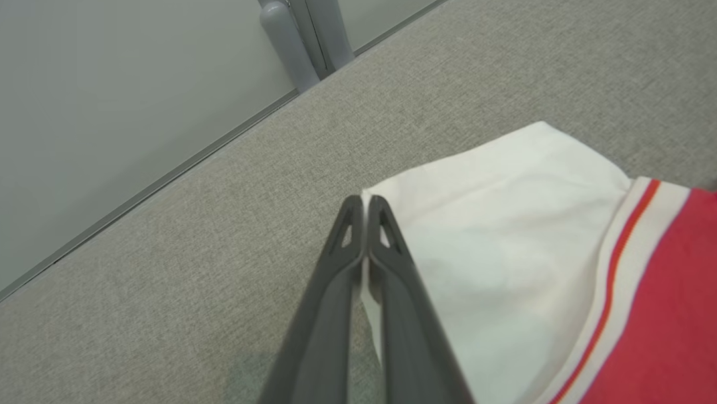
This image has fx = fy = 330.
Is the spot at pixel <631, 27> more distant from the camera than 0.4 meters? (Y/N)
N

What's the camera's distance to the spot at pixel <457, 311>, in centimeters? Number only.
13.4

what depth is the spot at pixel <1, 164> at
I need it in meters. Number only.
0.352

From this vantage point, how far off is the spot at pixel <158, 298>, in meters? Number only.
0.170

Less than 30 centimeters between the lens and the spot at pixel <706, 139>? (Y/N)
Y

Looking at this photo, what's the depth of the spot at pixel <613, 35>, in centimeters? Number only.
18.5

